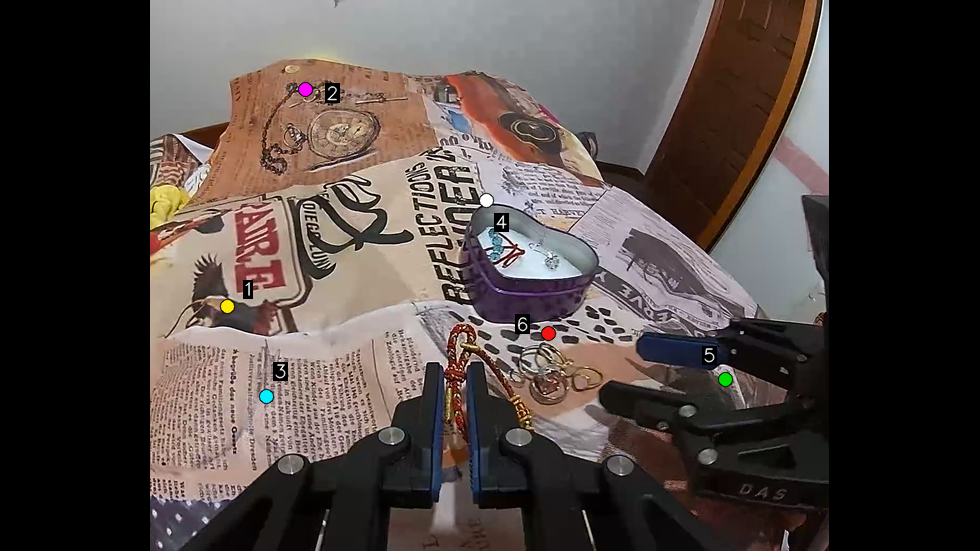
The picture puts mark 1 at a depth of 0.16m.
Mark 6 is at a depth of 0.21m.
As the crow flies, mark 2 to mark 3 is 0.58m.
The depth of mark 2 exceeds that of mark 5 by 0.28m.
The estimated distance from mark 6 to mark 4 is 0.17m.
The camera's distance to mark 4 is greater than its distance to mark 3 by 0.19m.
